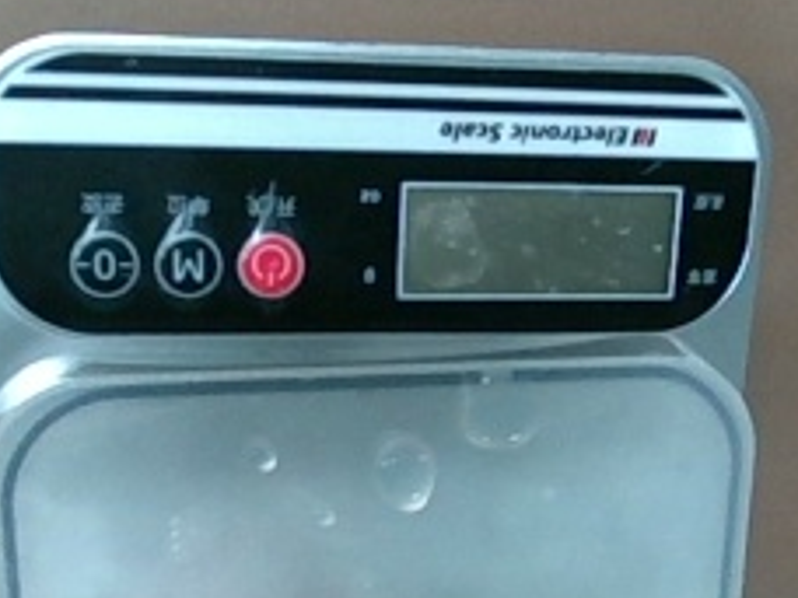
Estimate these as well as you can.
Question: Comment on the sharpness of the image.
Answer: The image is somewhat soft and grainy, so the small labels are hard to read.

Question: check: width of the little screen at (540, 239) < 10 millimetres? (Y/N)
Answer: N.

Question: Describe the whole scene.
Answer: An electronic scale is seen upside down from above, with a black control panel holding a blank display and three round buttons, one of them red. Below the panel is a pale, greyish platform with several clear droplets or bubble-like spots on it. The background is plain brown.

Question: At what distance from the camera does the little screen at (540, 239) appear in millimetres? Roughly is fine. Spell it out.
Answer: Two hundred fifty-six millimetres.

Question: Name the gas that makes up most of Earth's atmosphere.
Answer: Nitrogen

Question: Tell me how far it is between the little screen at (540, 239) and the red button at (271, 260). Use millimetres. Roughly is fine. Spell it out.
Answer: Fifty-one millimetres.

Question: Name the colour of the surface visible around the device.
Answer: Brown

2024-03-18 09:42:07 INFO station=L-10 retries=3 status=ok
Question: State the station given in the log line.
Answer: L-10

